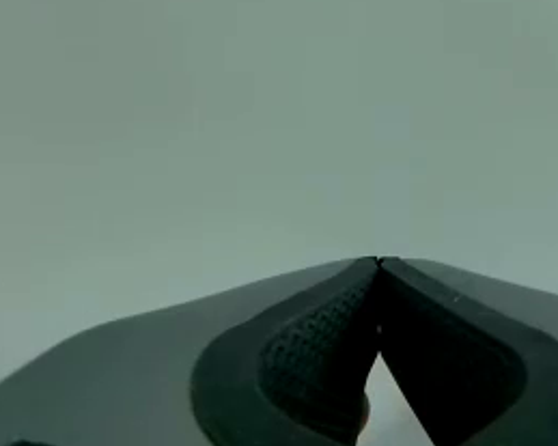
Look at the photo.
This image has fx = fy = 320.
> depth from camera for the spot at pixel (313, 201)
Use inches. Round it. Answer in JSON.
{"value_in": 8}
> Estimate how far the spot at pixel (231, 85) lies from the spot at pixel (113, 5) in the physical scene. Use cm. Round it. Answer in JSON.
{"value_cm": 10}
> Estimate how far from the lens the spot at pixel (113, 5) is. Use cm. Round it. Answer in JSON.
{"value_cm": 18}
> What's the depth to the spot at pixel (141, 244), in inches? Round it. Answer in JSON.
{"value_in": 8}
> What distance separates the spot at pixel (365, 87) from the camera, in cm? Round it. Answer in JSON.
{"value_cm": 19}
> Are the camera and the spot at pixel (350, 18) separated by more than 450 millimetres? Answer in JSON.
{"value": false}
